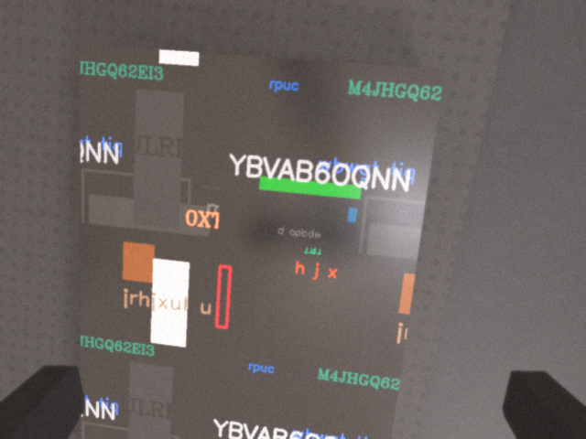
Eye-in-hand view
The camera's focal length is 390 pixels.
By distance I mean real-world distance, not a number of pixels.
Any idea how far point (306, 259) is from point (182, 415)? Tell me briefly. roughly 10.6 centimetres
Could you check which is nearer to the camera, point (244, 68) or point (182, 415)? Tell me briefly. Point (244, 68) is nearer.
How far back from the lens is point (324, 394)? Tell me briefly. That's 19.2 centimetres.
I need to know if point (395, 134) is closer than 30 centimetres to the camera. Yes.
